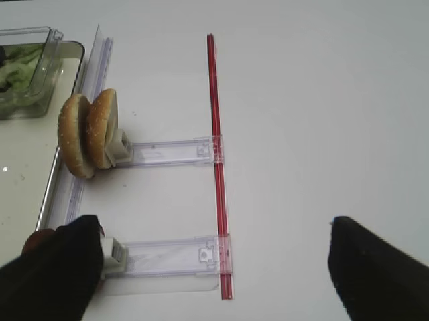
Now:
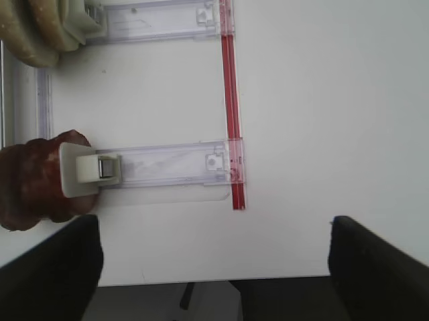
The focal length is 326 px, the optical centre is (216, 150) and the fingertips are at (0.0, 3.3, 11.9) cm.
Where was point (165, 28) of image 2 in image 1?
[174, 157]
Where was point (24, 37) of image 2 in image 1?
[79, 150]
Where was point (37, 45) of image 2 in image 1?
[84, 159]
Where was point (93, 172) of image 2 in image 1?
[108, 249]
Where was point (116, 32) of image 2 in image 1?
[138, 159]
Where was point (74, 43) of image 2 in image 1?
[108, 163]
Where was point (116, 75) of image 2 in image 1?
[134, 188]
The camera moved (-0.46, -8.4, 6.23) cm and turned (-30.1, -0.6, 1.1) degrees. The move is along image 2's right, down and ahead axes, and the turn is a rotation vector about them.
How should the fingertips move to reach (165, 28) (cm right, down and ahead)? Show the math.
Match in image 1: (174, 157)
Lens distortion: small
Without the rotation = (174, 157) rotated by (30.1, 0.6, -1.1) degrees = (170, -29)
Parallax in y = -29 - 28 = -57 px
Pixels from centre = -29 - 150 = -179 px
Depth = (focal length * move down - pixels from centre * move ahead) / parallax = (326 * (-8.4) - (-179) * 6.23) / (-57) = (-2738.4 - (-1115.17)) / (-57) = -1623.23 / (-57) = 28.5 cm
Right of the camera = (x - centre x) * depth / focal length = (165 - 216) * 28.5 / 326 = -4.5 cm
Down from the camera = (y - centre y) * depth / focal length = (28 - 150) * 28.5 / 326 = -10.7 cm
From the fingertips = (right, down, depth) - fingertips = (-4.5, -10.7, 28.5) - (0.0, 3.3, 11.9) = (-4.5, -14.0, 16.6) cm
If I closed now, would that point be between the fingertips? no
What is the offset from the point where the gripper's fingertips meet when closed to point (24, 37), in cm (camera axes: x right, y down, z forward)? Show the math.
Match in image 1: (79, 150)
Lens distortion: small
Without the rotation = (79, 150) rotated by (30.1, 0.6, -1.1) degrees = (61, -35)
Parallax in y = -35 - 37 = -72 px
Pixels from centre = -35 - 150 = -185 px
Depth = (focal length * move down - pixels from centre * move ahead) / parallax = (326 * (-8.4) - (-185) * 6.23) / (-72) = (-2738.4 - (-1152.55)) / (-72) = -1585.85 / (-72) = 22.0 cm
Right of the camera = (x - centre x) * depth / focal length = (24 - 216) * 22.0 / 326 = -13.0 cm
Down from the camera = (y - centre y) * depth / focal length = (37 - 150) * 22.0 / 326 = -7.6 cm
From the fingertips = (right, down, depth) - fingertips = (-13.0, -7.6, 22.0) - (0.0, 3.3, 11.9) = (-13.0, -10.9, 10.1) cm
If I closed now, would that point be between the fingertips? no
